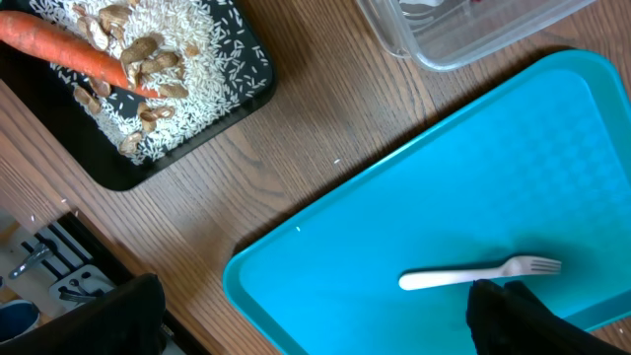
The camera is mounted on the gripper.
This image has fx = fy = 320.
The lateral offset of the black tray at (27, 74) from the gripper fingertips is 249 millimeters to the left.
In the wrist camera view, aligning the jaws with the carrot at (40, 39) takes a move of 215 millimeters to the left and 61 millimeters up.
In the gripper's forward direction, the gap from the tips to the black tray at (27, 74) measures 213 millimeters.
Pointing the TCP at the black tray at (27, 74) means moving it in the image up.
